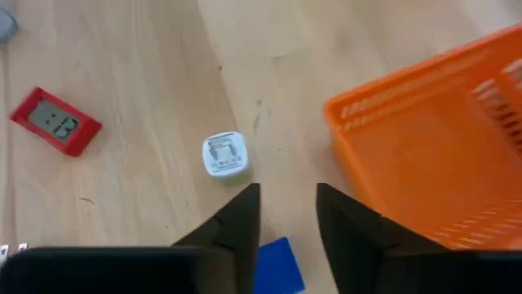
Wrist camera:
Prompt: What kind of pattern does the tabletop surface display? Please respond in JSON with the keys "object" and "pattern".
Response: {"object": "tabletop", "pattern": "wood grain"}

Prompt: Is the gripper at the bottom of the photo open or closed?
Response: The gripper is open.

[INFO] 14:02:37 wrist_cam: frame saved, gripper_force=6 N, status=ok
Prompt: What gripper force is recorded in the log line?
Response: 6 N

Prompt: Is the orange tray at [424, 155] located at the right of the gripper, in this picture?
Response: yes

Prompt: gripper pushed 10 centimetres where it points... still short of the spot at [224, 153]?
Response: no

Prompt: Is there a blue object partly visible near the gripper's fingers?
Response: Yes, there is.

